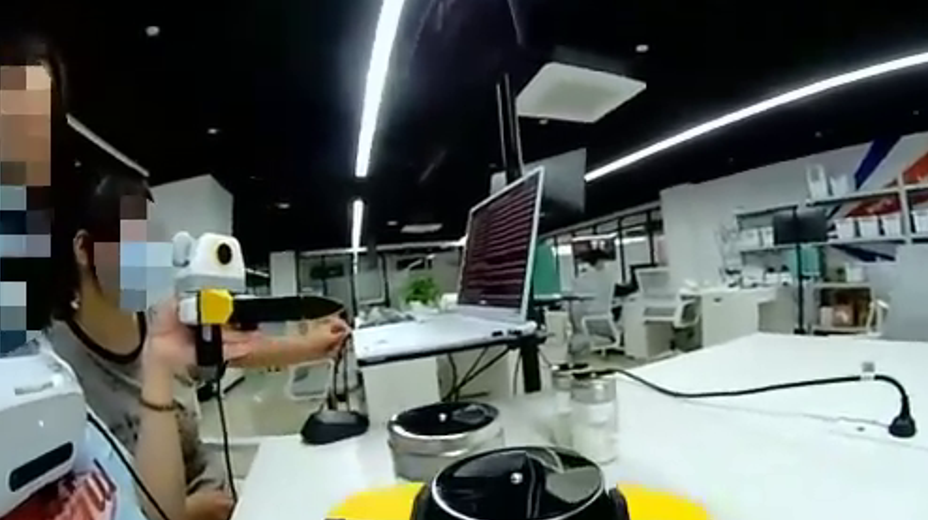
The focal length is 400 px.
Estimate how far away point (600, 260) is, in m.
5.35
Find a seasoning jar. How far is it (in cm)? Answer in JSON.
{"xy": [519, 517], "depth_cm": 9.5}
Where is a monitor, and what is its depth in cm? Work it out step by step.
Pixel: (502, 226)
Edge pixels: (491, 309), (506, 187)
Span in pixels = sqrt((506 - 491)^2 + (309 - 187)^2) = 123 px
Physical span ≈ 22.6 cm
Depth = focal length * physical span / span in pixels = 400 * 22.6 / 123 = 73.5 cm
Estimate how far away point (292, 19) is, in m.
1.66
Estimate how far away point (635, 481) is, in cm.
32.3
